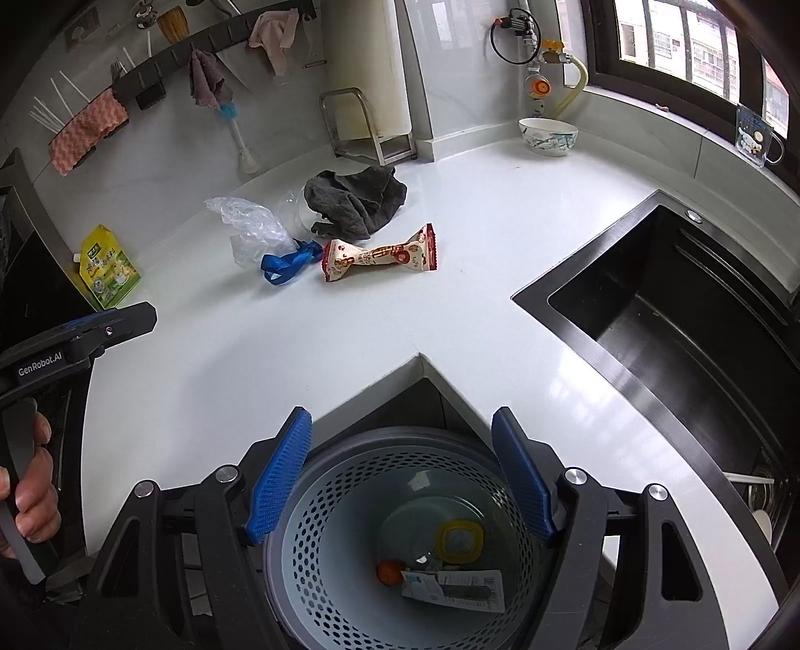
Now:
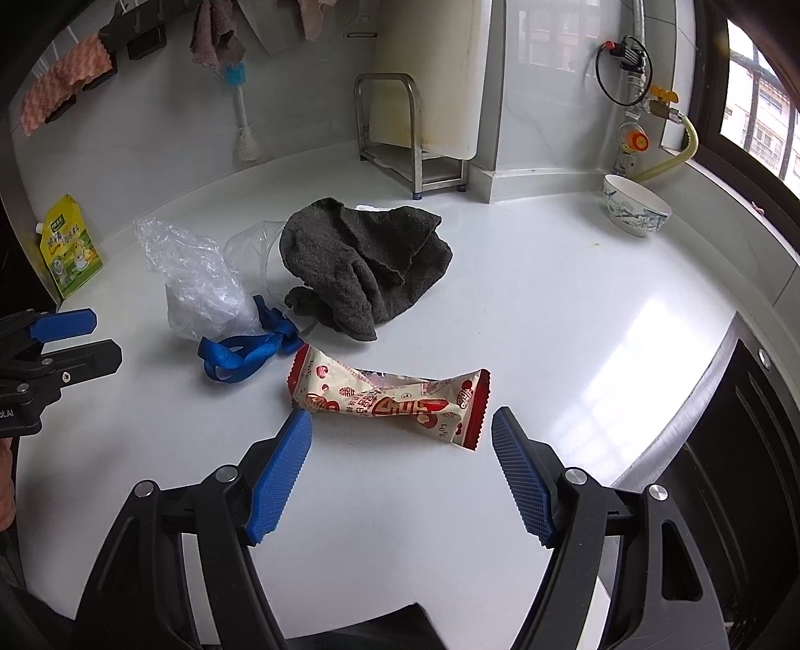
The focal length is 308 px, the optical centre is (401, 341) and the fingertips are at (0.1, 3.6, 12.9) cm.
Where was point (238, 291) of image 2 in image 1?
[282, 229]
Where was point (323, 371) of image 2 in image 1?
[342, 247]
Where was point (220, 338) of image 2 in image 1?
[275, 254]
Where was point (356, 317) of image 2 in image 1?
[355, 225]
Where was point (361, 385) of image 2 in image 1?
[364, 251]
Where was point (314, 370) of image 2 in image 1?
[337, 248]
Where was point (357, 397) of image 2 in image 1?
[364, 254]
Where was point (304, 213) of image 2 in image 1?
[314, 179]
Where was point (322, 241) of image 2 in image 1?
[328, 189]
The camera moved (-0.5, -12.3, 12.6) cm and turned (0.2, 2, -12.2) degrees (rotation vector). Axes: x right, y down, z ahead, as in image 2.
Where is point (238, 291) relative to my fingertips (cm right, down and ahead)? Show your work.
Match in image 1: (282, 229)
Lens distortion: too large to triangulate
Depth ≈ 19.2 cm
Right of the camera ≈ -11.4 cm
Down from the camera ≈ -3.5 cm
Offset = (right, down, depth) − fingertips = (-11.4, -3.5, 19.2) − (0.1, 3.6, 12.9) = (-11.5, -7.1, 6.3) cm
Between the fingers? no
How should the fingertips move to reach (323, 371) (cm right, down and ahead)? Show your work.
Match in image 1: (342, 247)
Lens distortion: small
Corrected for the turn = (342, 247) rotated by (-0.2, -2, 12.2) degrees = (352, 236)
Parallax in y = 236 − 371 = -135 px
Pixels from centre = 236 − 341 = -105 px
Depth = (focal length × move down − pixels from centre × move ahead) ÷ parallax = (308 × (-12.3) − (-105) × 12.6) ÷ (-135) = (-3788.4 − (-1323)) ÷ (-135) = -2465.4 ÷ (-135) = 18.3 cm
Right of the camera = (x − centre x) × depth ÷ focal length = (323 − 401) × 18.3 ÷ 308 = -4.6 cm
Down from the camera = (y − centre y) × depth ÷ focal length = (371 − 341) × 18.3 ÷ 308 = 1.8 cm
Offset = (right, down, depth) − fingertips = (-4.6, 1.8, 18.3) − (0.1, 3.6, 12.9) = (-4.7, -1.8, 5.4) cm
Between the fingers? no
